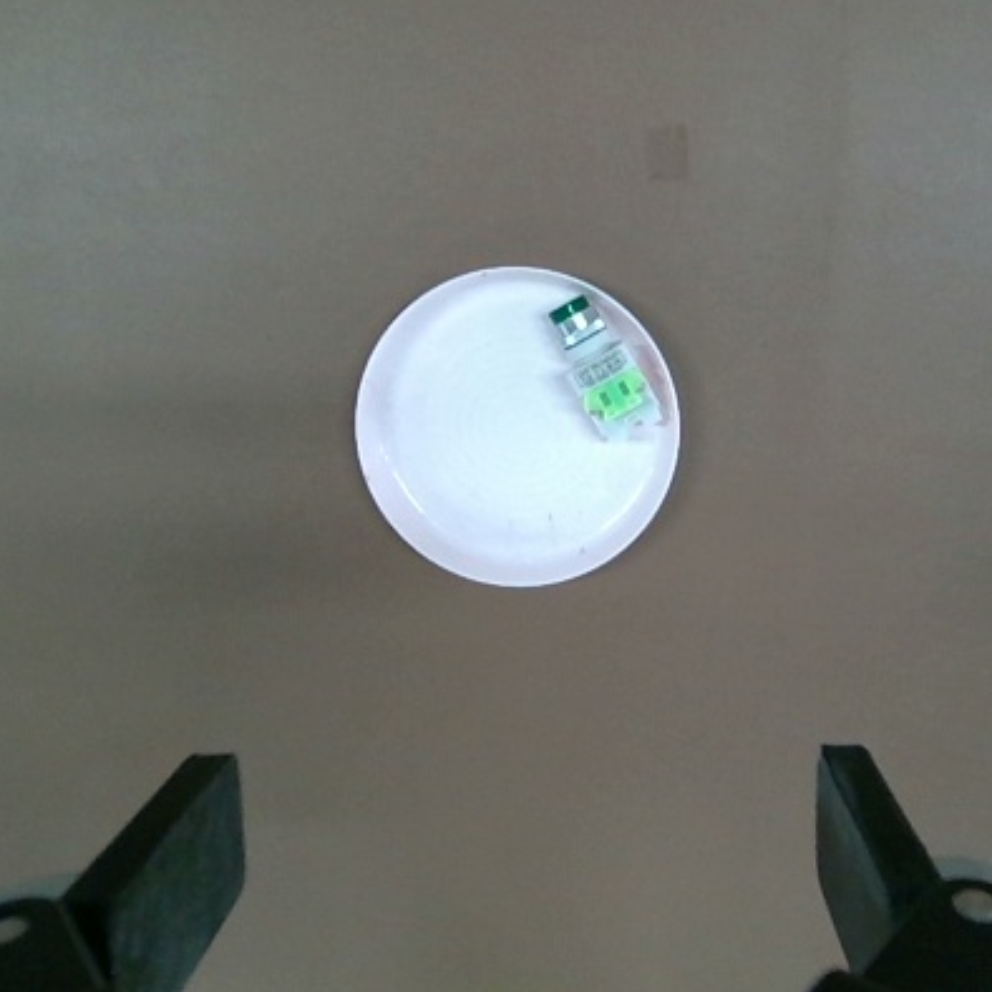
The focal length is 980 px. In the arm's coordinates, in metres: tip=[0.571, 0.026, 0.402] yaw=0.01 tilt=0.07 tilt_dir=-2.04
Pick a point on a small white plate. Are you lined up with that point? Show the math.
Small white plate: pixel (492, 472)
Spot straight below the gripper: (601, 409)
Offset right in the image ≈ -0.066 m
Offset up in the image ≈ -0.040 m
Image right, in the arm's axes = (cos(yaw), sin(yaw)) = (cos(0.01), sin(0.01)) = (1.000, 0.010)
Image up, in the arm's axes = (-sin(yaw), cos(yaw)) = (-0.010, 1.000)
Move = offset right × image right + offset up × image up = -0.066 × (1.000, 0.010) + (-0.040) × (-0.010, 1.000) = (-0.066, -0.041) m
New position = tip + move = (0.571, 0.026) + (-0.066, -0.041) = (0.505, -0.015) m
Distance to move = √((-0.066)² + (-0.041)²) = 0.078 m
Lined up (within 0.02 m)? 0.078 ≥ 0.02, so no
